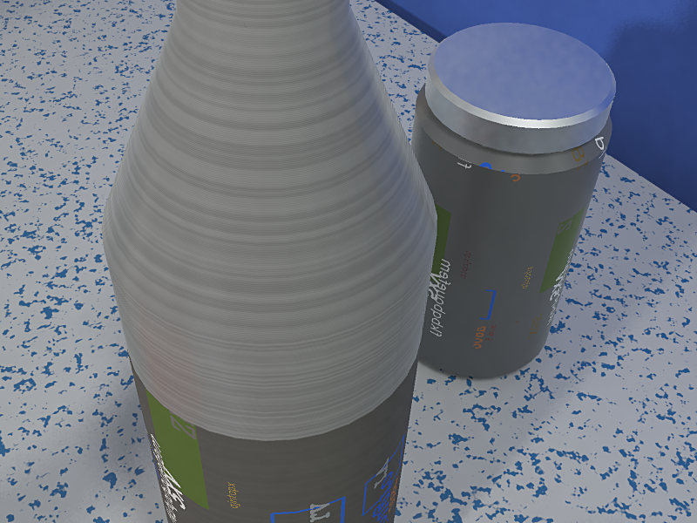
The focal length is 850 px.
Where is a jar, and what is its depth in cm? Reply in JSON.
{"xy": [506, 186], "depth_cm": 30.8}
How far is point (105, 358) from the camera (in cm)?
39.5
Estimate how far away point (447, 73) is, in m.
0.311
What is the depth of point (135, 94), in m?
0.546
